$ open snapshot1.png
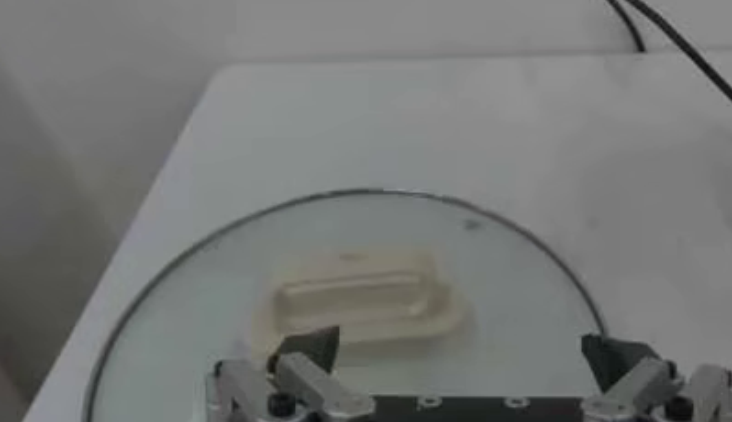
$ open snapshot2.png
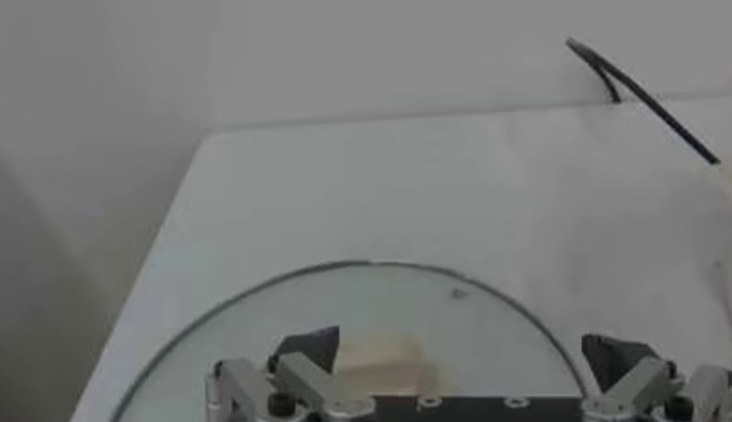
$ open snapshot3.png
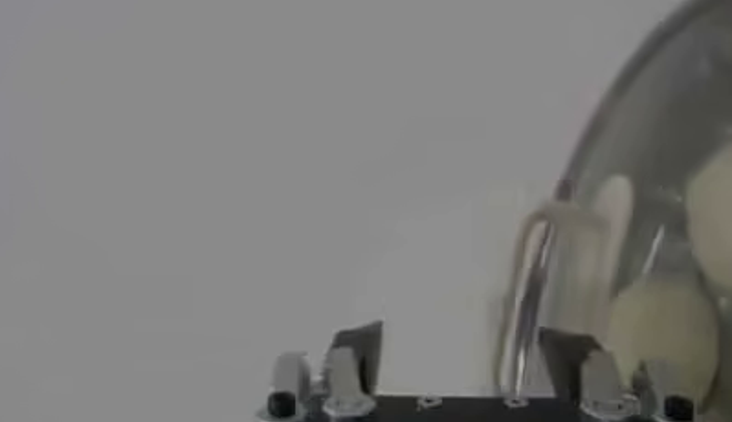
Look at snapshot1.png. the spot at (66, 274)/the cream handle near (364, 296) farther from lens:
The spot at (66, 274)
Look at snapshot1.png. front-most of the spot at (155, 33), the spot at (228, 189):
The spot at (228, 189)
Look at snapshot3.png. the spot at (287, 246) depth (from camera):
0.586 metres
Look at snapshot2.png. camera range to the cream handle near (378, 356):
0.312 metres
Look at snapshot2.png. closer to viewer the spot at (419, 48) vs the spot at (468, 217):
The spot at (468, 217)
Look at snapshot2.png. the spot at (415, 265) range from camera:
0.452 metres
